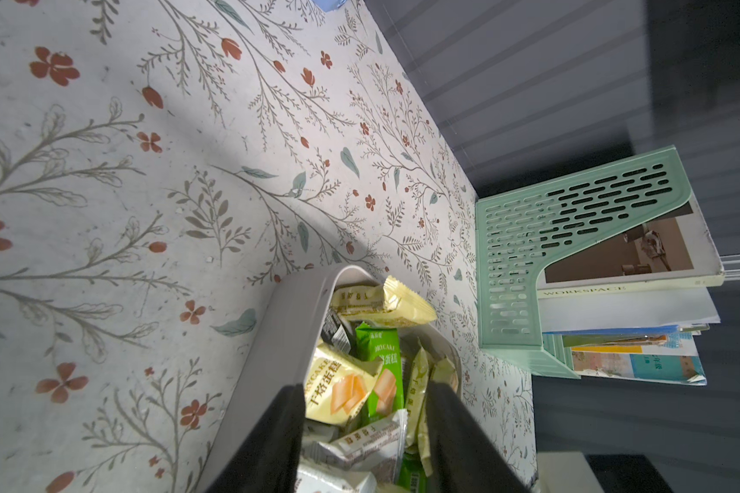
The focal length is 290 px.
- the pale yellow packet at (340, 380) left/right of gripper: left
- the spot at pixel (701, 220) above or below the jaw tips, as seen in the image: above
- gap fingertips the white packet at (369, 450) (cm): 12.7
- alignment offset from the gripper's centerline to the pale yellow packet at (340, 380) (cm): 1.3 to the left, 7.8 down
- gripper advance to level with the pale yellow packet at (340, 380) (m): 0.067
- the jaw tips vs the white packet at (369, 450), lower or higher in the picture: higher
